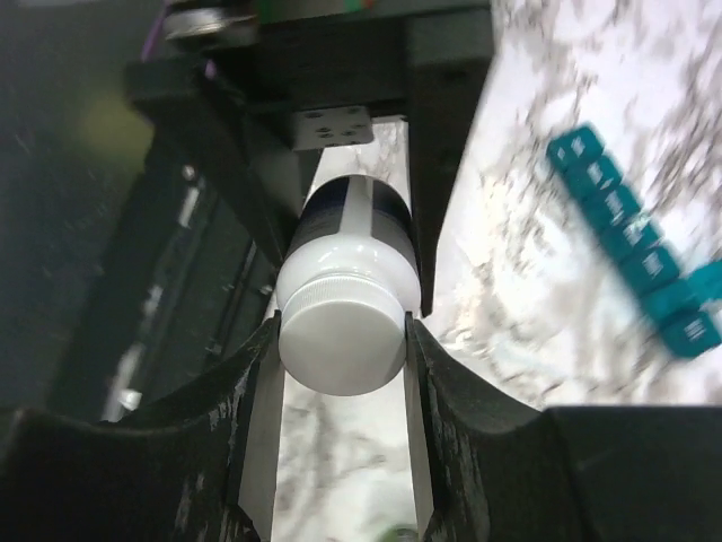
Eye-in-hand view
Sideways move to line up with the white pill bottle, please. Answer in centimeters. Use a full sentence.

The left/right gap between the gripper fingers and the white pill bottle measures 0.1 centimetres right.

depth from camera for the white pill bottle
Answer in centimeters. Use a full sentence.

Looking through the camera, the white pill bottle is about 12.7 centimetres away.

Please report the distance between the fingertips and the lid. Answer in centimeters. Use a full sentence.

Measured at the fingertips, my distance to the lid is 1.8 centimetres.

